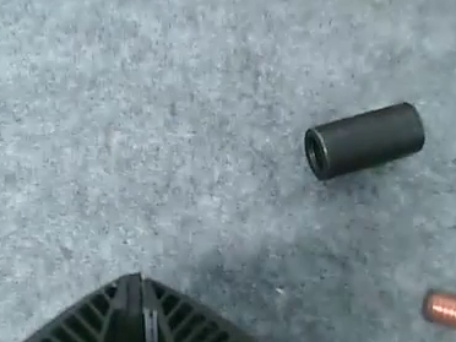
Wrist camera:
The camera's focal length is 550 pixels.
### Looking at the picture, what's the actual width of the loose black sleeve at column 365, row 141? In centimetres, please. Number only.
2

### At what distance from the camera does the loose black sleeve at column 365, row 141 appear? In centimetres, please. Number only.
18

